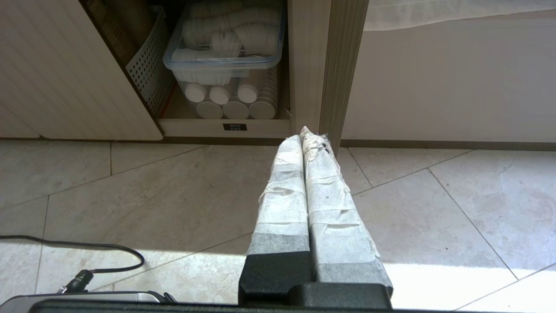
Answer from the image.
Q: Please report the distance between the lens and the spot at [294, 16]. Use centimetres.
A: 51.4 cm
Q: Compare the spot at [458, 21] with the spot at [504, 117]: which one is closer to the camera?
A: The spot at [458, 21]
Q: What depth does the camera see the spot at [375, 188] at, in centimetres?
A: 80.7 cm
